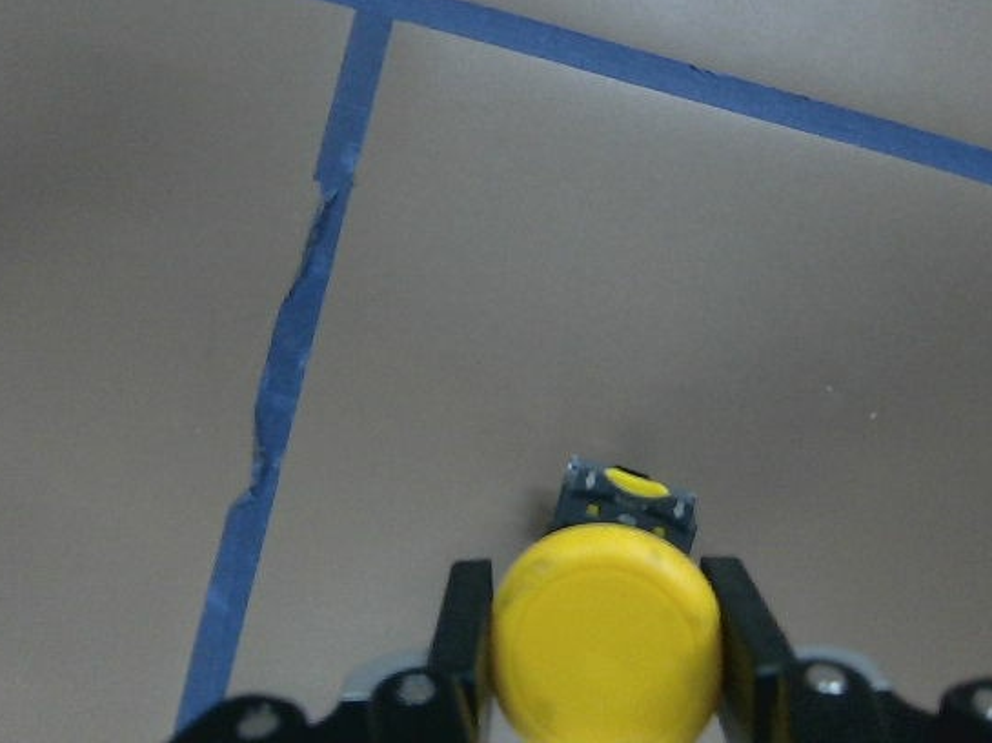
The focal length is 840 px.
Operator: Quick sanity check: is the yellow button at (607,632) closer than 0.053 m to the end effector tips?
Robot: yes
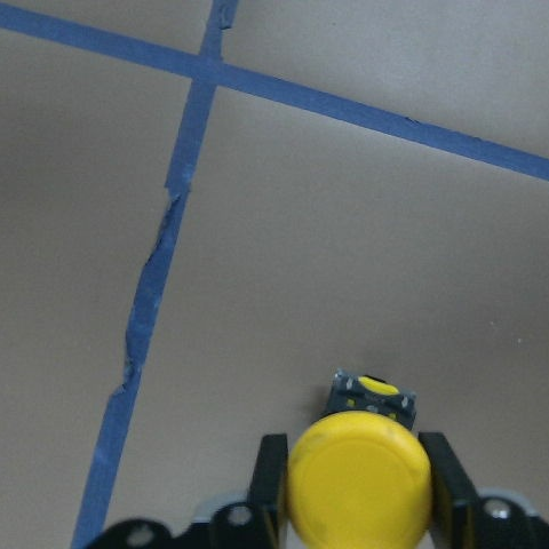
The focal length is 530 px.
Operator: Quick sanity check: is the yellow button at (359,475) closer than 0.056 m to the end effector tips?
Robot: yes
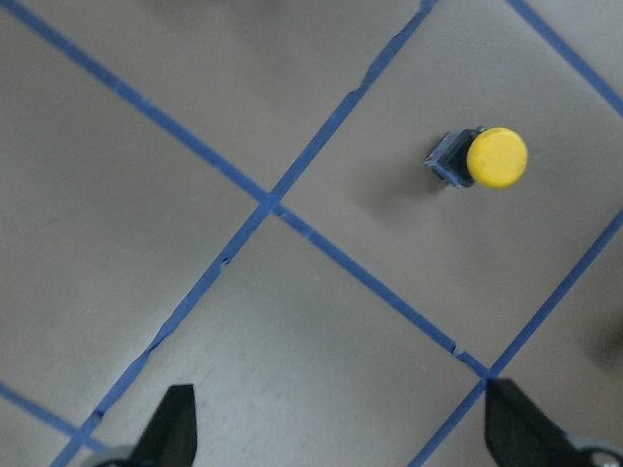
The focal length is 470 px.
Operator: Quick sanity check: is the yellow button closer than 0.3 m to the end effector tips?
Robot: yes
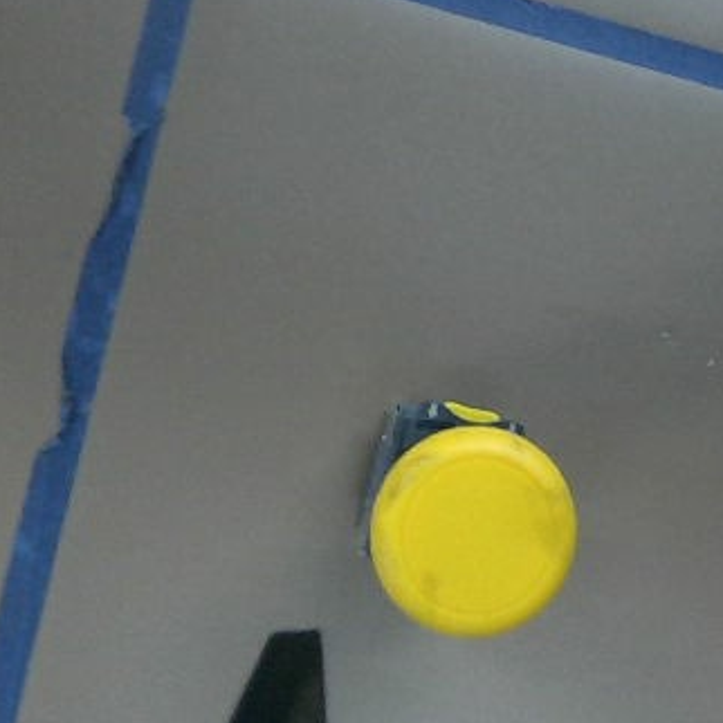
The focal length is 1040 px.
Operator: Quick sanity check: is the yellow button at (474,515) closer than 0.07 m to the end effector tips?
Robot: yes
